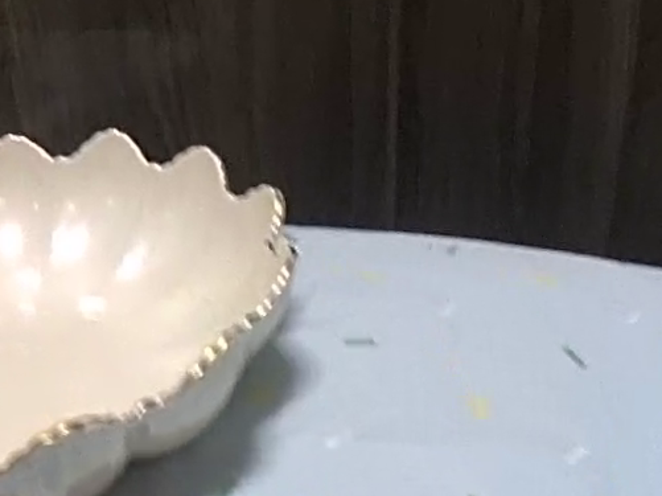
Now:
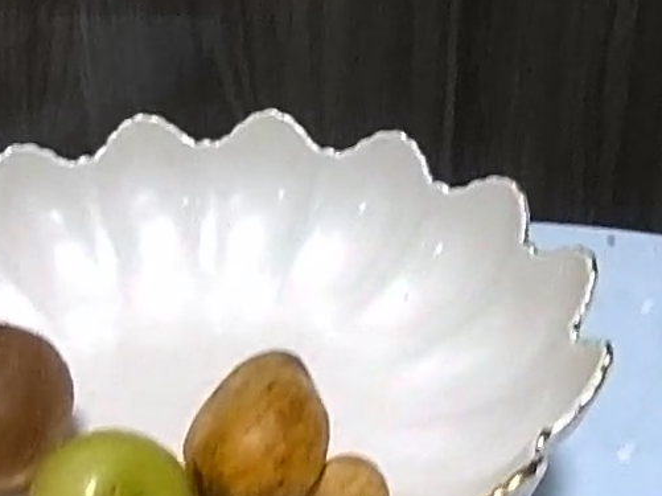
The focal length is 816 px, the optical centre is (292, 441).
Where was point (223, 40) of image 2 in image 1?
[150, 58]
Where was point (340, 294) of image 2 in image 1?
[145, 288]
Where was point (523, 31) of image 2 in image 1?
[450, 45]
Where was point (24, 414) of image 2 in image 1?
out of view
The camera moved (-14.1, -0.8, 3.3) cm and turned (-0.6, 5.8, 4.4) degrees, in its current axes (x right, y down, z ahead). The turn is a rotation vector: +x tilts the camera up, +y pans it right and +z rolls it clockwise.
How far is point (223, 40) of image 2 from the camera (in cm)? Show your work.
Match in image 1: (150, 58)
Lens distortion: too large to triangulate
Depth ≈ 52.0 cm
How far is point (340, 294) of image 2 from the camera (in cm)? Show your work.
Match in image 1: (145, 288)
Lens distortion: small
Corrected for the turn = (145, 288) rotated by (0.6, -5.8, -4.4) degrees = (45, 291)
Parallax in x = 45 - 340 = -295 px
Pixels from centre = 45 - 292 = -247 px
Depth = (focal length · move right - pixels from centre · move ahead) / parallax = (816 · (-14.1) - (-247) · 3.3) / (-295) = (-11505.6 - (-815.1)) / (-295) = -10690.5 / (-295) = 36.2 cm
